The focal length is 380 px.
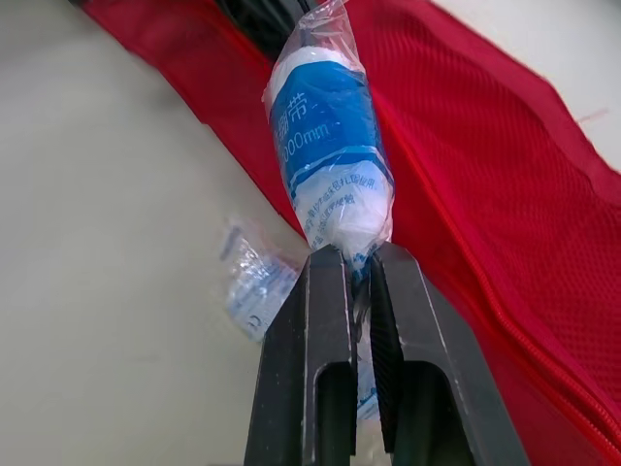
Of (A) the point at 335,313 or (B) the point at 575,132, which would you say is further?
(B) the point at 575,132

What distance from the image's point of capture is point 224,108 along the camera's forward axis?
183mm

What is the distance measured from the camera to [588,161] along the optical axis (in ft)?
0.697

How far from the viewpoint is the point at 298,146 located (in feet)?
0.368

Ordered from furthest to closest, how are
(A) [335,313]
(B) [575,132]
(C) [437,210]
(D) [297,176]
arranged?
(B) [575,132]
(C) [437,210]
(D) [297,176]
(A) [335,313]

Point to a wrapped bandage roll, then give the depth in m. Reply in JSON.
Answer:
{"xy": [330, 146], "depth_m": 0.106}

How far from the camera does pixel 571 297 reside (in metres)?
0.173

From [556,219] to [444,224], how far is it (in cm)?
7.1

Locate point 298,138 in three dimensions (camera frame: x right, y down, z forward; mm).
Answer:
(-4, -27, 113)

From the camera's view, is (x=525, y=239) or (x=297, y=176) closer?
(x=297, y=176)

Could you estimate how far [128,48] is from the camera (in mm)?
198

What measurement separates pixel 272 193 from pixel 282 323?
10.7 centimetres

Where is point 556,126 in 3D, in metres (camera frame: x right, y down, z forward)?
(0.141, -0.060, 0.218)

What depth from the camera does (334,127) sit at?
108 millimetres

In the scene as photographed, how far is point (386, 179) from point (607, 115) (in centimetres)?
23.5

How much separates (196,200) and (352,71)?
0.291 ft

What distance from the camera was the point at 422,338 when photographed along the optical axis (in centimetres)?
6.2

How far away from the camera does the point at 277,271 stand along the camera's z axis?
0.160 meters
